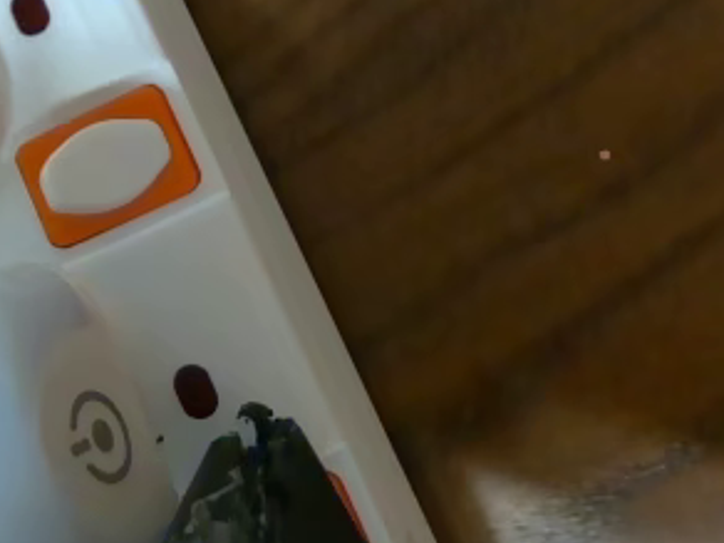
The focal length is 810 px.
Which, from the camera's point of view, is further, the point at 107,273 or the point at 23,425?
the point at 107,273

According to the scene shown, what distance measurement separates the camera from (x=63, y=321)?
0.080 meters

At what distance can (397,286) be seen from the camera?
0.383ft

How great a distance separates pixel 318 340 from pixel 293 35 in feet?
0.145

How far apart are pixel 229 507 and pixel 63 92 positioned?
5.7 cm

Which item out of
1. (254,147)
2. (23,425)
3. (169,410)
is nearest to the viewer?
(23,425)

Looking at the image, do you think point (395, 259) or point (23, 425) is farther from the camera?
point (395, 259)

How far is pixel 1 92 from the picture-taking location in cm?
9.9

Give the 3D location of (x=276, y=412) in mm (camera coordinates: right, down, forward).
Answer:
(-11, 17, 101)

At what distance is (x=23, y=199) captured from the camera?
100 mm

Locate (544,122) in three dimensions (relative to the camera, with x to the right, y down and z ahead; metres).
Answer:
(0.023, -0.020, 0.110)

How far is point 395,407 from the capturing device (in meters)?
0.119

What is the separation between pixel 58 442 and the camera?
0.073 metres

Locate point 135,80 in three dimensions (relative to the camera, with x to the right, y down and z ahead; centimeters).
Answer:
(-3.0, -2.5, 10.1)

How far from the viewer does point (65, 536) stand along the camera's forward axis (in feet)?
0.233

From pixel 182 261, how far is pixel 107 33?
0.032 m

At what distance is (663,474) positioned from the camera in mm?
112

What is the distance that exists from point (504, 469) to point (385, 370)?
0.020m

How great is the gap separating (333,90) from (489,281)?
0.034 metres

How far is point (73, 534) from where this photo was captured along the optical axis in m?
0.071

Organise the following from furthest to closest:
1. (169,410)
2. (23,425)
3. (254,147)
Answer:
(254,147), (169,410), (23,425)

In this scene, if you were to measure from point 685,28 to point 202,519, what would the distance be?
0.267 ft
